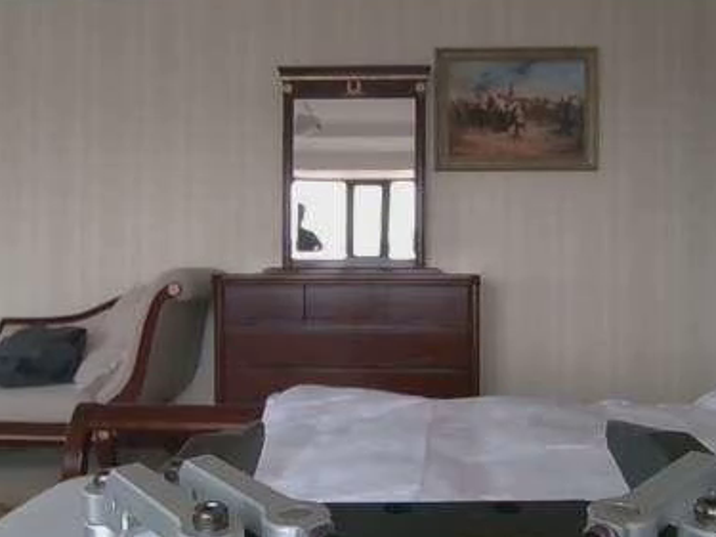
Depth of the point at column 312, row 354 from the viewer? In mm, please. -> 3269 mm
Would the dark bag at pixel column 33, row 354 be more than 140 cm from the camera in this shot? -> yes
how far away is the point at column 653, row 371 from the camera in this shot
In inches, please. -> 143.4 in
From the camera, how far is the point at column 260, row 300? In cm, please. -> 328.3 cm
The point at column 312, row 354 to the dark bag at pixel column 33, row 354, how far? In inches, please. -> 46.7 in
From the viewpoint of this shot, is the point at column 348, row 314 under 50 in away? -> no
